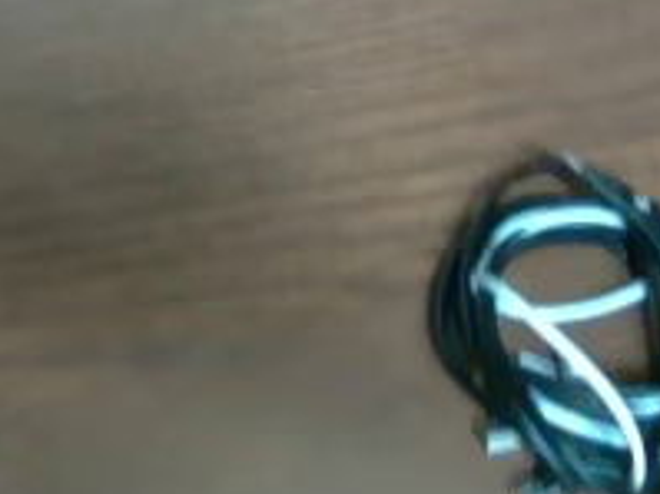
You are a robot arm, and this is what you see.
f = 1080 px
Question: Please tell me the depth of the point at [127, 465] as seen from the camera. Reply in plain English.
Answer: The camera is 34.9 cm from the point at [127, 465].

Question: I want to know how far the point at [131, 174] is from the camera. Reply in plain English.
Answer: Its depth is about 39.0 cm.

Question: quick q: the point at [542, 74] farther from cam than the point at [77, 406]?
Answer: Yes

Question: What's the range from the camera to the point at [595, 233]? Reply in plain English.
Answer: 39.7 cm or so.

